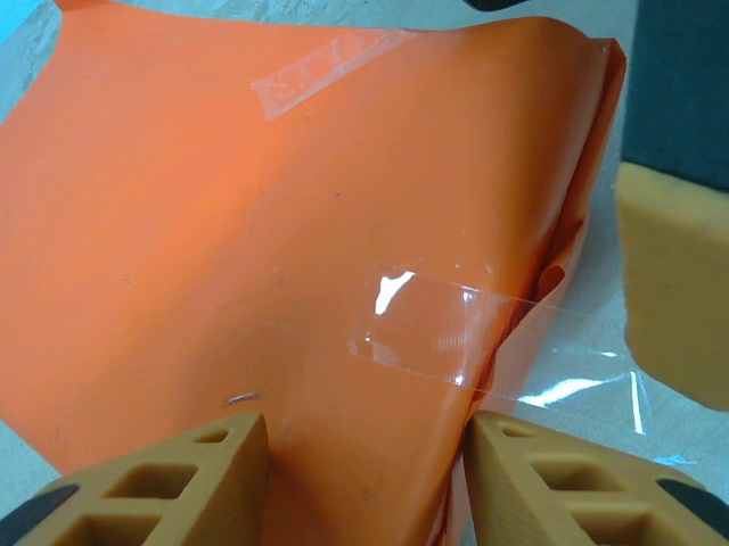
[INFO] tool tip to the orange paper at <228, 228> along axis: 41 mm
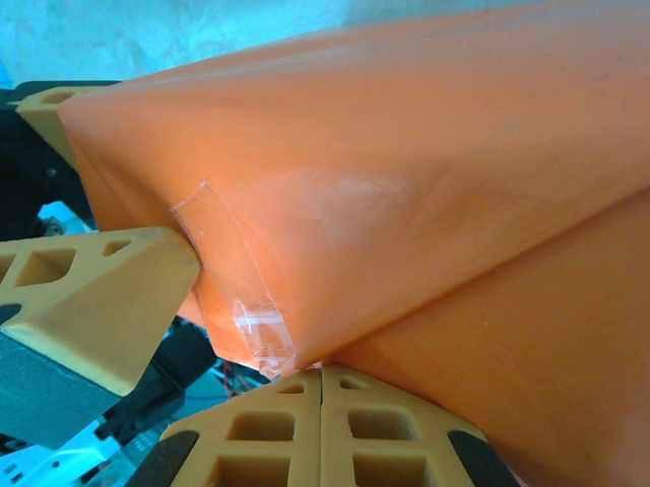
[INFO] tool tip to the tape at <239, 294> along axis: 9 mm
